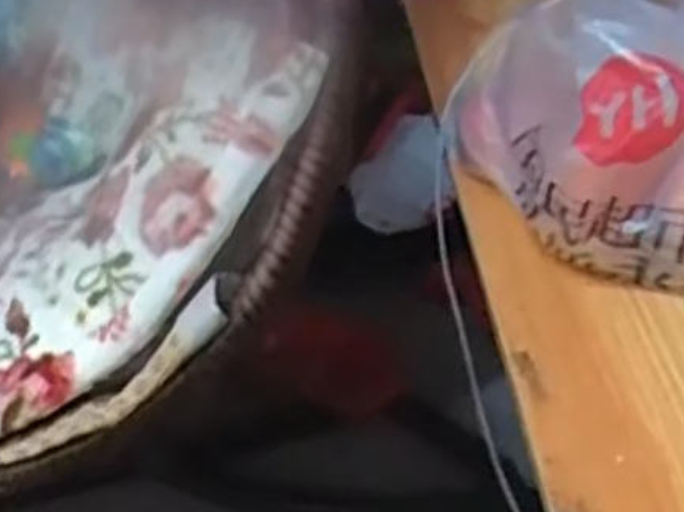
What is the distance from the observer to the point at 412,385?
5.494 ft

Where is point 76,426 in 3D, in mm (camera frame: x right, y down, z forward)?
(-167, 108, 725)

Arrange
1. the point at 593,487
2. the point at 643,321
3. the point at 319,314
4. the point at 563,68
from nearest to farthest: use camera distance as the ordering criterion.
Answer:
the point at 593,487 → the point at 643,321 → the point at 563,68 → the point at 319,314

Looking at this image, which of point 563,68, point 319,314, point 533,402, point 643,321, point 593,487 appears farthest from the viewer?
point 319,314

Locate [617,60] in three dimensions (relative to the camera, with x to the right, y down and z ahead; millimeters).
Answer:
(148, -106, 589)

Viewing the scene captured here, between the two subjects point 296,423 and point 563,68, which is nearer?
point 563,68

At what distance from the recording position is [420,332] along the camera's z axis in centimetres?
168.6

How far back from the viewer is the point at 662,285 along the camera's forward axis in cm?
60.4

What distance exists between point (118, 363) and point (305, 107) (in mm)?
202

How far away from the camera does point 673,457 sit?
1.616ft

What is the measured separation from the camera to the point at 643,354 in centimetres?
56.4

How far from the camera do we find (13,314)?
0.779 metres

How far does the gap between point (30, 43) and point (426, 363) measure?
716mm

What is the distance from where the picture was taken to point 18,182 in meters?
1.072

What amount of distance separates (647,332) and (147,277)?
1.085ft

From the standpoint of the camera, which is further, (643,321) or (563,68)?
(563,68)

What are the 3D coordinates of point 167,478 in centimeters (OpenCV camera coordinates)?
(-22.3, 28.6, 146.3)

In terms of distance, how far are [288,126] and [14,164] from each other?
0.436m

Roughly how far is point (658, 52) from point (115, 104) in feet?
2.352

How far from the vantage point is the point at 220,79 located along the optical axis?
0.789 metres

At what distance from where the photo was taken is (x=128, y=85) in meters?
1.155

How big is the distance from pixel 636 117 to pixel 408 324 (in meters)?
1.131
